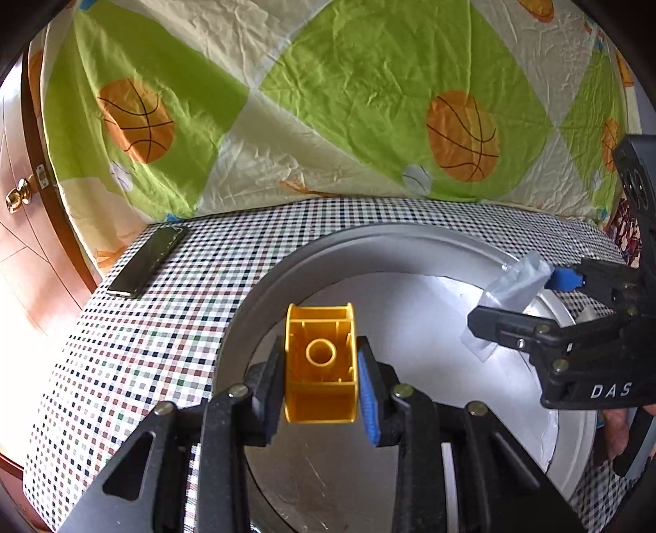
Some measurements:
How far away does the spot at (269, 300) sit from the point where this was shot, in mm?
About 187 mm.
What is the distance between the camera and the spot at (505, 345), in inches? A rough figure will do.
About 4 in.
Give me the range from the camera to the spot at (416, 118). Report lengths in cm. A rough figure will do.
It's 29 cm away.
